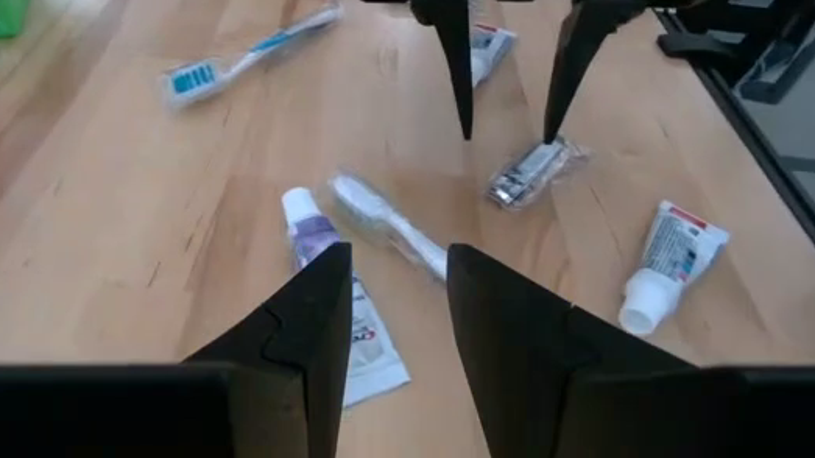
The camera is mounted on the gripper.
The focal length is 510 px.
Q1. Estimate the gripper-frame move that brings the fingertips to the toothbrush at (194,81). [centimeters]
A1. Move 11.2 cm to the left, 0.7 cm up and 22.0 cm forward.

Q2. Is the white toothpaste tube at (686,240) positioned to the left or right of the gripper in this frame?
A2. Right, I think.

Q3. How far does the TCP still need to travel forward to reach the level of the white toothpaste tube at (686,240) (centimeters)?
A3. Around 14.4 cm forward.

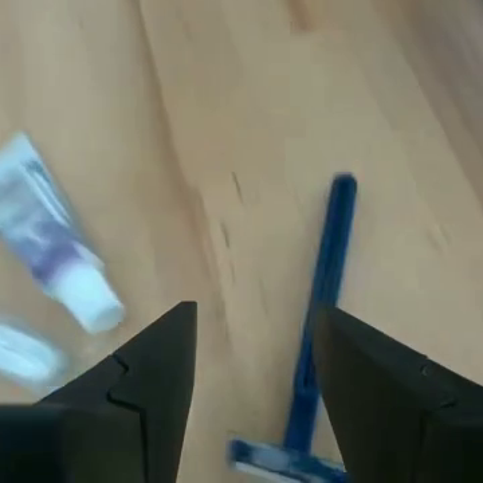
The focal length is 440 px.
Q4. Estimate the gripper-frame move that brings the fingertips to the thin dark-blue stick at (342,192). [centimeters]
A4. Move 3.7 cm to the right, 1.5 cm up and 7.3 cm forward.

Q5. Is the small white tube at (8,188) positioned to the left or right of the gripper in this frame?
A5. Left, I think.

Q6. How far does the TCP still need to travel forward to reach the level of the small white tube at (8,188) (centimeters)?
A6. Around 8.3 cm forward.

